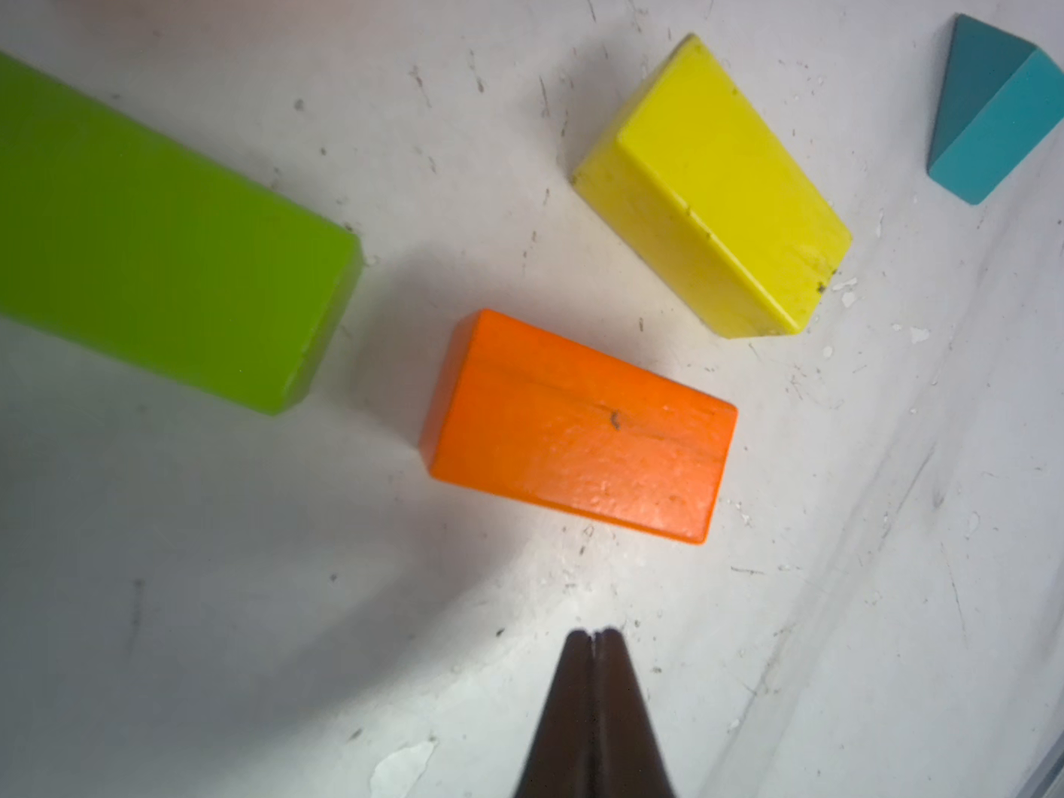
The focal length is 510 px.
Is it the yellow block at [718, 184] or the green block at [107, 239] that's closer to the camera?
green block
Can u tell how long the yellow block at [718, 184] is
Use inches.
2.4
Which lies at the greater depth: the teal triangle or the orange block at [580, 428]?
teal triangle
